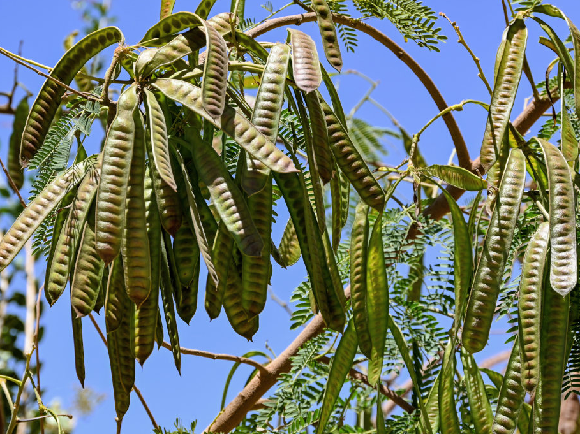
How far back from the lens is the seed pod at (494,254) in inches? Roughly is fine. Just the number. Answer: 29
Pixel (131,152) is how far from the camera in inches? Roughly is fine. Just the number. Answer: 25
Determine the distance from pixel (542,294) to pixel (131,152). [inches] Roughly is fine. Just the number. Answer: 11
